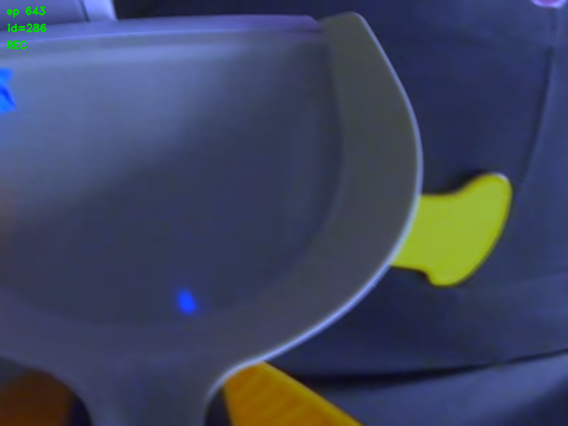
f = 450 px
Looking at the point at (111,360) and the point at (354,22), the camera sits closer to the point at (111,360).
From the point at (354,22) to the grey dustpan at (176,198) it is 4.6 inches.
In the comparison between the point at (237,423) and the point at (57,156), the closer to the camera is the point at (237,423).
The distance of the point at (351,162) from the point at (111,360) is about 5.2 inches.
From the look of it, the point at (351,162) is 7.7 inches from the camera.
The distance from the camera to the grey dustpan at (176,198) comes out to 6.9 inches.
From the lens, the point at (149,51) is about 6.5 inches away.
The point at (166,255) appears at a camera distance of 6.7 inches.
